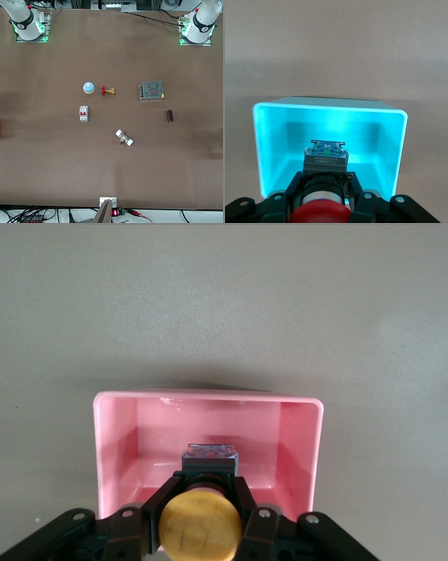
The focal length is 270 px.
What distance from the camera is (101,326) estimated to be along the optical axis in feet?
0.737

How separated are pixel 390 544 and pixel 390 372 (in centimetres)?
18.1

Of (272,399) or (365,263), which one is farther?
(365,263)

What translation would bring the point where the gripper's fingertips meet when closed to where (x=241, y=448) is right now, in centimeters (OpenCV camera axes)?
(2.6, -1.0, 8.6)

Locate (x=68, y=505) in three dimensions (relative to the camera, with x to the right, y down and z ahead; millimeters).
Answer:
(-146, 103, 248)

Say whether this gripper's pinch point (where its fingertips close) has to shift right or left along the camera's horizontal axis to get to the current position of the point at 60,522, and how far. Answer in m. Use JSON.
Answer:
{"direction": "left", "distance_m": 0.052}

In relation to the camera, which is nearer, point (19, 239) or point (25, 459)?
point (19, 239)

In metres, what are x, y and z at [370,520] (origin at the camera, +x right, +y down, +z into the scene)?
(0.148, 0.128, 0.273)

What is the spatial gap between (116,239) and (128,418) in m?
0.144

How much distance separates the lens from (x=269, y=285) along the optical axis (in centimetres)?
22.9

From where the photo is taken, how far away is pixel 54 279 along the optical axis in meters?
0.216

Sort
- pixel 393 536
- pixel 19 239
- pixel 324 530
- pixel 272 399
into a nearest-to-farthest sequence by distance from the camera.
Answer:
1. pixel 324 530
2. pixel 272 399
3. pixel 19 239
4. pixel 393 536

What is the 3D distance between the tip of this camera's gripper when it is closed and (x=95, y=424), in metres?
0.080

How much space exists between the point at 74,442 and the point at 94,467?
0.029m

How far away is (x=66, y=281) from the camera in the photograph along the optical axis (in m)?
0.217

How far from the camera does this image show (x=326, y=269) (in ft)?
0.755

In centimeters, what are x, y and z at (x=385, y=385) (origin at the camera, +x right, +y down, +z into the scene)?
(14.9, -0.9, 25.1)

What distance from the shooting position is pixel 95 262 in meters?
0.216

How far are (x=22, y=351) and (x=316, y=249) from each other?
261 mm

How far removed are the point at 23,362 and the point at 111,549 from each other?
0.204 meters

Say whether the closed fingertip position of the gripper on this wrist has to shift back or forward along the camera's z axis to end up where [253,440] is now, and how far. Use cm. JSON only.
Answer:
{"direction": "forward", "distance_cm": 8.5}

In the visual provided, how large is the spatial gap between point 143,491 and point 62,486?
0.075 m

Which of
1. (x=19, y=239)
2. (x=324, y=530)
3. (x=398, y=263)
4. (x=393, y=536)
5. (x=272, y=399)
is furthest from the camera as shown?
(x=393, y=536)

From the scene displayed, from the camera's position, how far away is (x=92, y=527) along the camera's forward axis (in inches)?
4.17

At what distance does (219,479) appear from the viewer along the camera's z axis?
0.152m

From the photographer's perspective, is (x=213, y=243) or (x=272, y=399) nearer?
(x=272, y=399)

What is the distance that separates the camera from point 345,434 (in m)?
0.256
